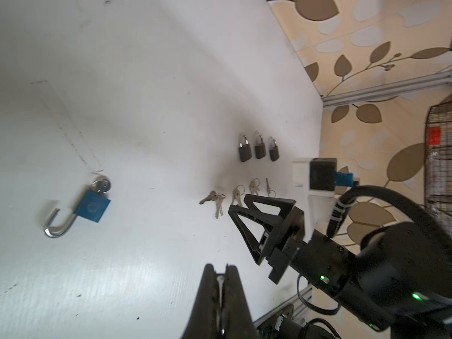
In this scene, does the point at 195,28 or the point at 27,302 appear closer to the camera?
the point at 27,302

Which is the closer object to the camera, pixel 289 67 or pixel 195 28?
pixel 195 28

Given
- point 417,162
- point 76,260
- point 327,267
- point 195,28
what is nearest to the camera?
point 76,260

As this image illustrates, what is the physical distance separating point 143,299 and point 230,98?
333mm

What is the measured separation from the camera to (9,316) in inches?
6.13

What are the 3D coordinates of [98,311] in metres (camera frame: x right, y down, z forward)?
(-0.141, 0.147, 0.205)

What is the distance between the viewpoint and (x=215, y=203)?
34.1cm

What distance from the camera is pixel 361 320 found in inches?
8.08

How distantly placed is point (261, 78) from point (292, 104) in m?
0.18

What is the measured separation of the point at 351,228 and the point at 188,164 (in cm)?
72.5

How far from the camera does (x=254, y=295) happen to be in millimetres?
443

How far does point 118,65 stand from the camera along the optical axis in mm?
216

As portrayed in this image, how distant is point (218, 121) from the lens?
0.34 m

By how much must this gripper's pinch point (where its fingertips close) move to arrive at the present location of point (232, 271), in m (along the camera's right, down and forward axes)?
(0.006, -0.008, -0.008)

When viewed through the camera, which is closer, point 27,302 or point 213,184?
point 27,302

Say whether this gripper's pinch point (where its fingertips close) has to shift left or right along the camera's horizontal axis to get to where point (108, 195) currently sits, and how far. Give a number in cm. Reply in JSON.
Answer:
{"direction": "left", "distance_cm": 13.1}

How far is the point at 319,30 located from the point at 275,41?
0.548ft

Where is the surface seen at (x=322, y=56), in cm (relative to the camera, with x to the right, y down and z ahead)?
(32.4, -35.2, 63.7)

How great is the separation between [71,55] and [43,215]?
0.478ft

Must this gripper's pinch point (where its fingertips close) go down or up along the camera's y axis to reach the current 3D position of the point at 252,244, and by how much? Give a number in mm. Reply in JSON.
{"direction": "down", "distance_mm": 44}

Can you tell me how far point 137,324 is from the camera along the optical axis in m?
0.24

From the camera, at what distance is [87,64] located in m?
0.19

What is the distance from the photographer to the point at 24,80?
0.16 metres

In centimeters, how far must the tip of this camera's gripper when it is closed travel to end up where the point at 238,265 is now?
32.9

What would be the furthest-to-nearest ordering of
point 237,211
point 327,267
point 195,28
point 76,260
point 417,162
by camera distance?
point 417,162 > point 195,28 > point 237,211 > point 327,267 > point 76,260

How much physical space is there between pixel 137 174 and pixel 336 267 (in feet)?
0.84

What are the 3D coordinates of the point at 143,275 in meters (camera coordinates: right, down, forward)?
(-0.108, 0.128, 0.242)
